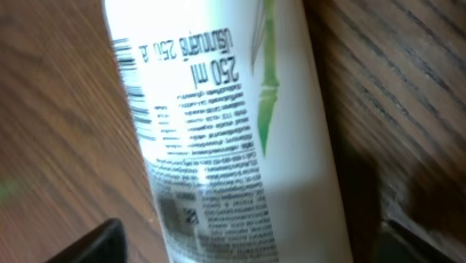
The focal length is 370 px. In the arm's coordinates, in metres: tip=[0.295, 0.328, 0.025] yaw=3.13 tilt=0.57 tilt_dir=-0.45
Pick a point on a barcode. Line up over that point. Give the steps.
Barcode: at (144, 116)
Where the gripper would land: (248, 239)
Gap right in the image ~ -0.028 m
Gap up in the image ~ 0.030 m
Image right, in the arm's axes = (cos(yaw), sin(yaw)) = (cos(3.13), sin(3.13)) = (-1.000, 0.012)
Image up, in the arm's axes = (-sin(yaw), cos(yaw)) = (-0.012, -1.000)
Move = gap right * image right + gap up * image up = -0.028 * (-1.000, 0.012) + 0.030 * (-0.012, -1.000) = (0.028, -0.030) m
New position = tip + move = (0.295, 0.328) + (0.028, -0.030) = (0.323, 0.298) m
Length of the move = sqrt(0.028**2 + (-0.030)**2) = 0.041 m
Lined up to begin with (within 0.02 m)? 0.041 >= 0.02, so no
